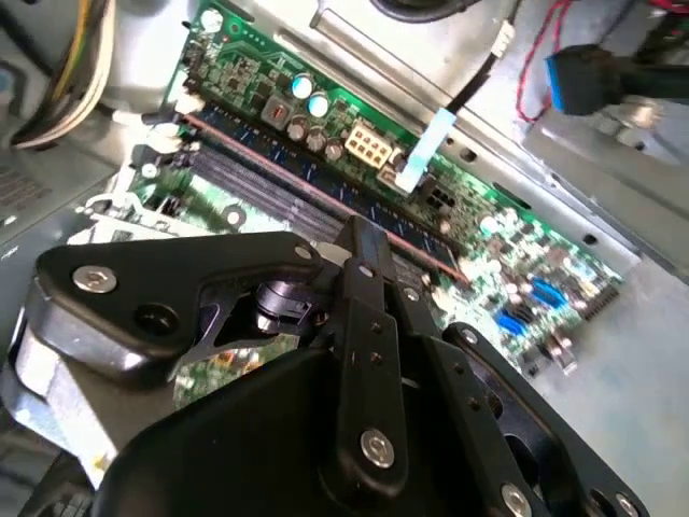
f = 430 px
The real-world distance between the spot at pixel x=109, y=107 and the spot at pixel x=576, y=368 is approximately 27.1 cm.
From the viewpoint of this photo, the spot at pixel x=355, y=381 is 7.3 cm away.
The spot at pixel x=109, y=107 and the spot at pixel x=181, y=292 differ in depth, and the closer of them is the spot at pixel x=181, y=292.
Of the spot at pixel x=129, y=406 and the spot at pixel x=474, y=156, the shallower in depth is the spot at pixel x=129, y=406.
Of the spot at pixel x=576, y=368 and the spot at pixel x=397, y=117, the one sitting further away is the spot at pixel x=576, y=368.
